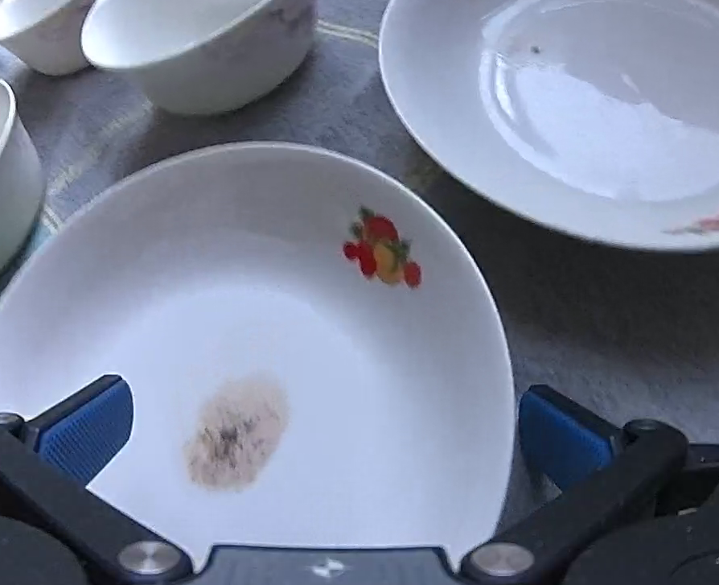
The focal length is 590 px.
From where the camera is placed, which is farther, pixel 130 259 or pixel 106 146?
pixel 106 146

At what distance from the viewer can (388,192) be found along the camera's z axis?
0.17m

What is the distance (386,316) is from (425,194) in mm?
50

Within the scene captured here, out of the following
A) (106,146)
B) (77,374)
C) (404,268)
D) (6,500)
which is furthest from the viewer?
(106,146)

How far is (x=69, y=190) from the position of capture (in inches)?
10.06

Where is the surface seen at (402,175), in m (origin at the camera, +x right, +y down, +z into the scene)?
(0.015, -0.041, 0.207)

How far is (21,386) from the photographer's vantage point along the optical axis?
189 millimetres

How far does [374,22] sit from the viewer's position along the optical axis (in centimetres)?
25.5

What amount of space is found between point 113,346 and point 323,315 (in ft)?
0.26

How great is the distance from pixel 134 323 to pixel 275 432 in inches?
2.74

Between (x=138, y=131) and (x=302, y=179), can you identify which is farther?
(x=138, y=131)

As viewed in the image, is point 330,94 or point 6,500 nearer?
point 6,500

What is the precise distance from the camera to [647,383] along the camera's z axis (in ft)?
0.50

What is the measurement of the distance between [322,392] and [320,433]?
0.01 meters

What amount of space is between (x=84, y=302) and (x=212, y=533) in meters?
0.10

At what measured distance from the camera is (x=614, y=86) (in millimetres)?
198

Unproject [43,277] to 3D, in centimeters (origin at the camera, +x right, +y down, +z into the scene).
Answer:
(-11.5, -0.4, 19.7)

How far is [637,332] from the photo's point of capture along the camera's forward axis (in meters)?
0.16

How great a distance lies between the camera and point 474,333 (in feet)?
0.48

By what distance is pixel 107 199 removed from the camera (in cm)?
20.0

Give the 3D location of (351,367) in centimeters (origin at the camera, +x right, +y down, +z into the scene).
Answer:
(-0.2, 2.2, 17.5)

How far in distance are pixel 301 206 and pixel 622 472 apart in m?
0.14

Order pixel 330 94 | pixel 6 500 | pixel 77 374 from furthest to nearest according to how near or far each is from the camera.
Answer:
pixel 330 94 > pixel 77 374 > pixel 6 500
